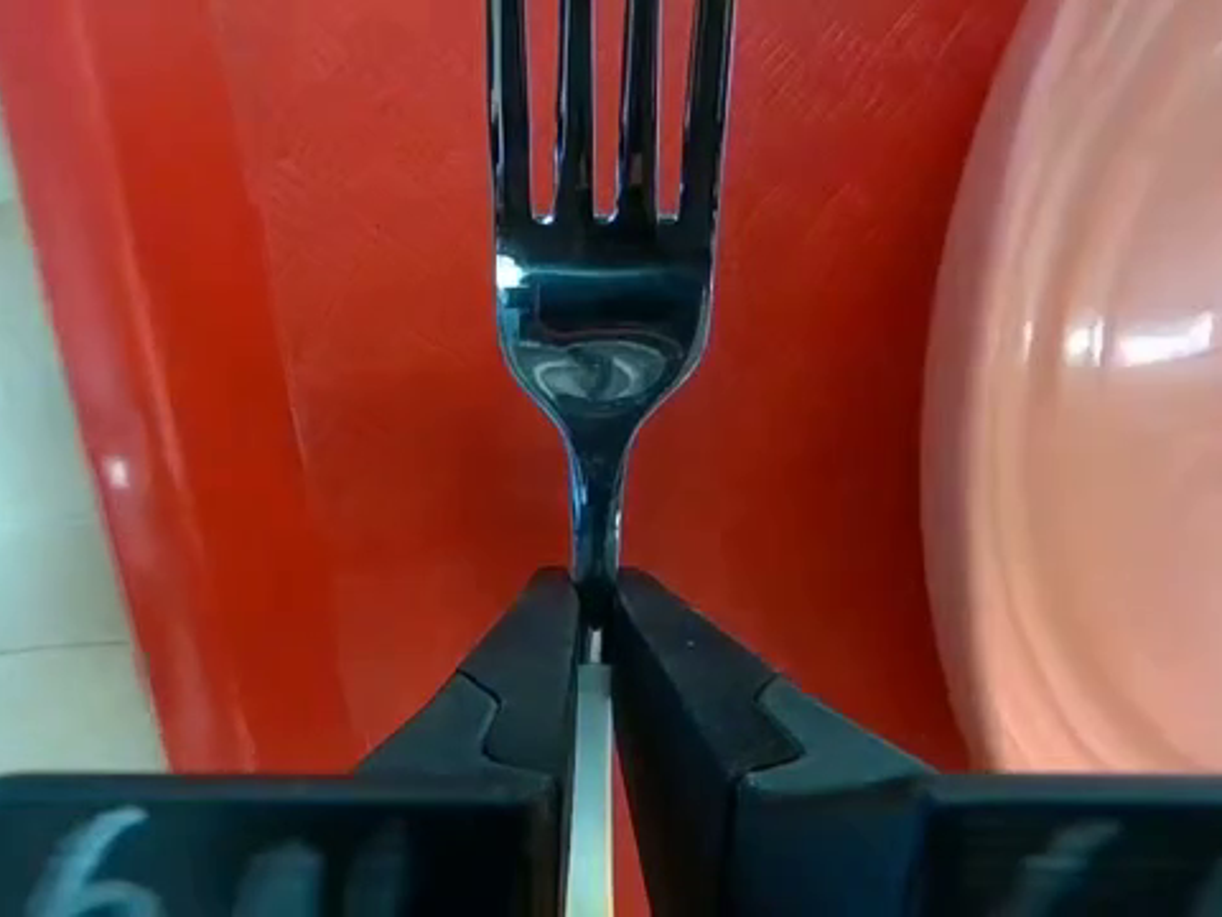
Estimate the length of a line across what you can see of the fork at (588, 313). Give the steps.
True size ≈ 2.5 cm
Edges: (497, 313), (709, 313)
Size in pixels = 709 − 497 = 212 px
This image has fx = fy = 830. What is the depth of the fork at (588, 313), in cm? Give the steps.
Depth = focal length × true size ÷ size in pixels = 830 × 2.5 ÷ 212 = 9.8 cm
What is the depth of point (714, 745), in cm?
6.4
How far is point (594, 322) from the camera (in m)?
0.096
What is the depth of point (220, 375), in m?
0.103
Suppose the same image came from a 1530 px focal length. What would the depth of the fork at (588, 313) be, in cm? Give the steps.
Depth = focal length × true size ÷ size in pixels = 1530 × 2.5 ÷ 212 = 18.0 cm
